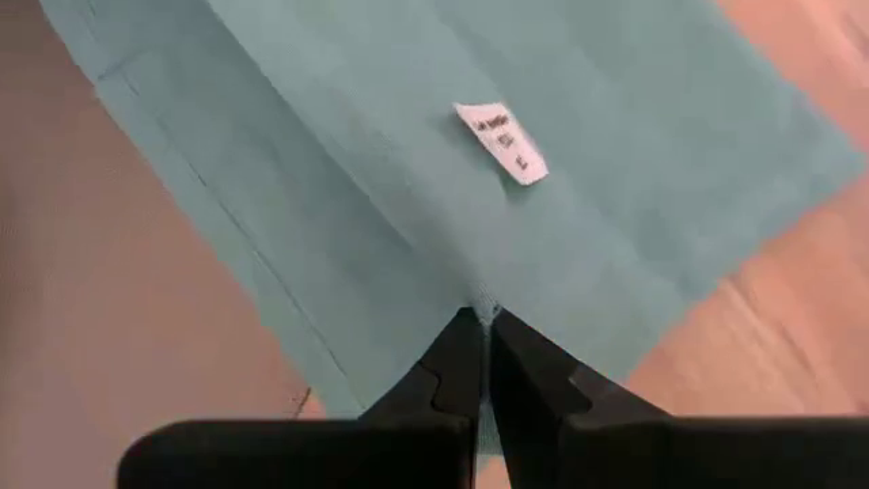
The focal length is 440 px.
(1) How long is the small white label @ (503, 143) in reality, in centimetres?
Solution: 4.0 centimetres.
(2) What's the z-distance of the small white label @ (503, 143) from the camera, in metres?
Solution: 0.179 metres.
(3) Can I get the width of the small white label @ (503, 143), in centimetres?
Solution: 1.7 centimetres.
